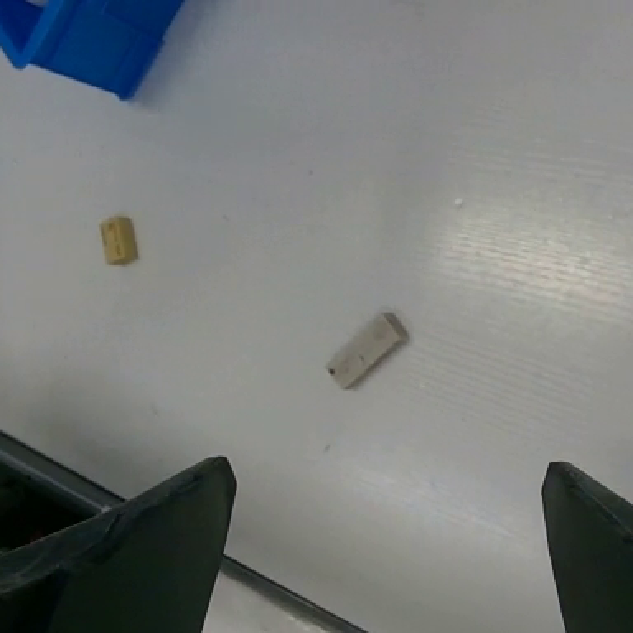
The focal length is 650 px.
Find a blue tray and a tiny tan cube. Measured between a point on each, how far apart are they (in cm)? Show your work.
Blue tray: at (96, 42), depth ≈ 43.0 cm
Tiny tan cube: at (119, 234), depth ≈ 49.3 cm
Offset in the image plane ≈ 11.6 cm
Depth offset = 49.3 − 43.0 = 6.3 cm
Total distance = √(offset in the image plane² + depth offset²) = √(11.6² + 6.3²) = 13.2 cm
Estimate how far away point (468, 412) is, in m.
0.38
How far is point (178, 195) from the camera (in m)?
0.47
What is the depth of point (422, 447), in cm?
39.5
